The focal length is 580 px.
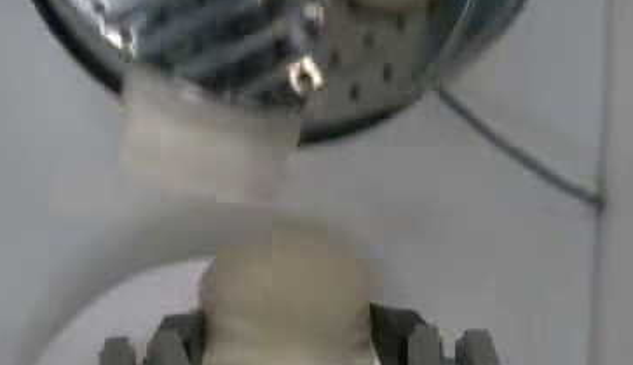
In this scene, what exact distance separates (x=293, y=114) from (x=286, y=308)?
10.7 cm

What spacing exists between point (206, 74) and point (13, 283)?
23.7 centimetres

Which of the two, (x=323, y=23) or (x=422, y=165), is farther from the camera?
(x=422, y=165)

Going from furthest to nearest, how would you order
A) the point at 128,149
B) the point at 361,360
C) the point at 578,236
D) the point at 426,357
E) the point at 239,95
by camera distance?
the point at 578,236 → the point at 239,95 → the point at 128,149 → the point at 361,360 → the point at 426,357

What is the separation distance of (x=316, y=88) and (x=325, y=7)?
2.00 inches

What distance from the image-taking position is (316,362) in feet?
0.708

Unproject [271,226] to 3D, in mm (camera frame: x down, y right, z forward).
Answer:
(36, -38, 478)

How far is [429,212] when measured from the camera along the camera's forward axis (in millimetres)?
516

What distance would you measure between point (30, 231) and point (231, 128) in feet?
0.797

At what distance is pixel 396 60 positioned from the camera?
0.362 m

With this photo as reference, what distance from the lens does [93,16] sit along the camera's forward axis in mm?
318

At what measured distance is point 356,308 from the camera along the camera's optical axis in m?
0.227

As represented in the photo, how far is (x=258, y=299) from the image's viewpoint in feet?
0.714

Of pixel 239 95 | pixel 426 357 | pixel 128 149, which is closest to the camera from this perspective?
pixel 426 357

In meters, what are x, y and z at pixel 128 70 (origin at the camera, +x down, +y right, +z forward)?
(-0.053, -0.090, 0.269)

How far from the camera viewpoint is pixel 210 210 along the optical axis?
46.8cm

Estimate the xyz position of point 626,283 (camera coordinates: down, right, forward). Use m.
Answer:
(0.089, 0.271, 0.517)

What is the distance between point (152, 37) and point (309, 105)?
3.90 inches

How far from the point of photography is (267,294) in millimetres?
218

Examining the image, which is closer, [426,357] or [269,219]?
[426,357]

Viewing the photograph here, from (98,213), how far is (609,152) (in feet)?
1.531

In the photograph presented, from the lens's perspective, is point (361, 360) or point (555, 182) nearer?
point (361, 360)

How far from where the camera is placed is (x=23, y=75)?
445 mm
